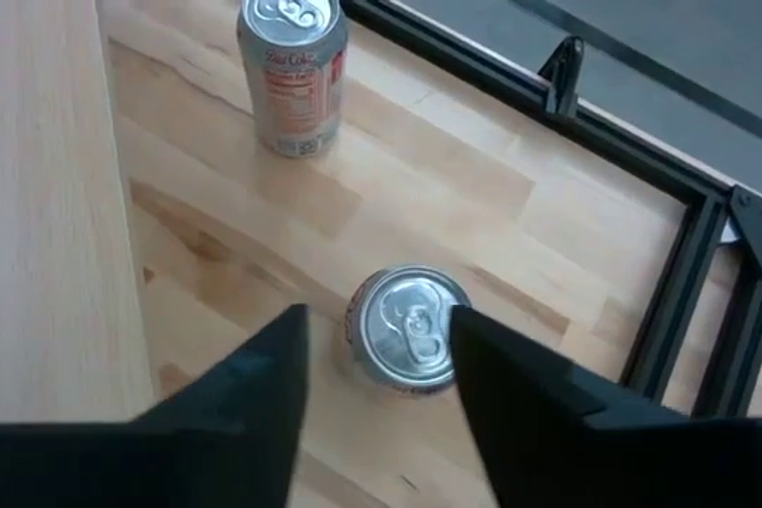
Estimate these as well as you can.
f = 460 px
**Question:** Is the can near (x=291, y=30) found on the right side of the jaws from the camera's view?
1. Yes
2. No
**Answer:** 2.

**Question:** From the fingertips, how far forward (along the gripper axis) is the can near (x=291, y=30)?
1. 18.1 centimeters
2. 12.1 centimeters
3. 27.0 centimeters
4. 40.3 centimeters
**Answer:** 1.

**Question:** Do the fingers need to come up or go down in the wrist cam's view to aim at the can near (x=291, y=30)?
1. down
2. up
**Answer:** 2.

